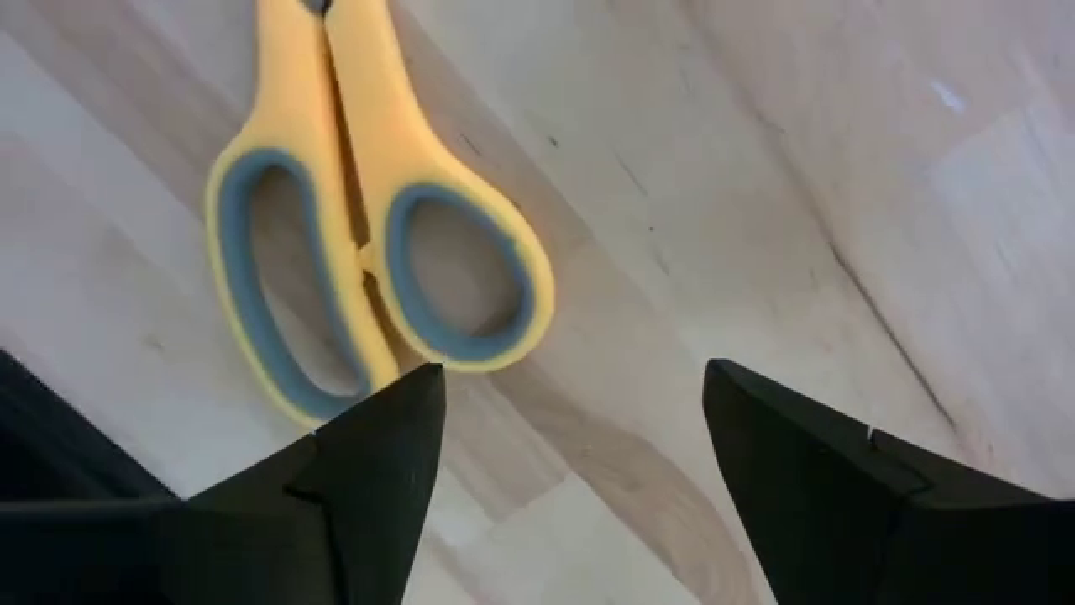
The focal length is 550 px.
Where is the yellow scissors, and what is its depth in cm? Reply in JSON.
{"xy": [326, 44], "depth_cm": 11.2}
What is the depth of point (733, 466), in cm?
9.5
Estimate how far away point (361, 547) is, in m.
0.07
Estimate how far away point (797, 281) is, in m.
0.13
